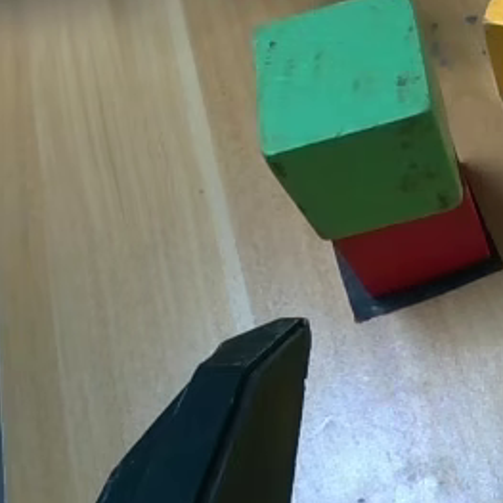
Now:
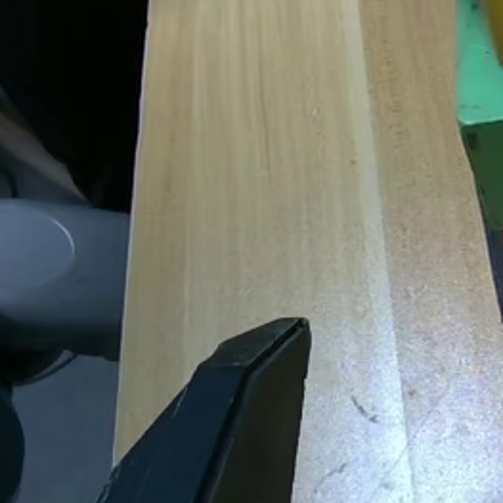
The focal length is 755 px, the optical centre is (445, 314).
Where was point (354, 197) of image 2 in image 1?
[207, 225]
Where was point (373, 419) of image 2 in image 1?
hidden
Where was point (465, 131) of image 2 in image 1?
[270, 160]
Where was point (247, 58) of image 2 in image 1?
[87, 103]
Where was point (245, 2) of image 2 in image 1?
[78, 49]
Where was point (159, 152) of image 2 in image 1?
[12, 206]
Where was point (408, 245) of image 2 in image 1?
[262, 263]
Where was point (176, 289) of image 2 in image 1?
[47, 337]
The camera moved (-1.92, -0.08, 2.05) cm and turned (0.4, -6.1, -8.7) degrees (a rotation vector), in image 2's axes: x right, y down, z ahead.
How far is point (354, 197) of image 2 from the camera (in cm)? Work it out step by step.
Same point in image 1: (207, 225)
Lens distortion: small
Without the rotation = (207, 225) rotated by (-0.4, 6.1, 8.7) degrees = (308, 205)
Shift in x = 308 - 354 = -46 px
Pixels from centre = 308 - 445 = -137 px
Depth = (focal length * move right - pixels from centre * move ahead) / shift = (755 * (-1.92) - (-137) * 2.05) / (-46) = (-1449.6 - (-280.85)) / (-46) = -1168.75 / (-46) = 25.4 cm
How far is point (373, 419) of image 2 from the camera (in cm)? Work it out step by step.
Same point in image 1: hidden, so can't triangulate
Estimated depth: about 21.1 cm
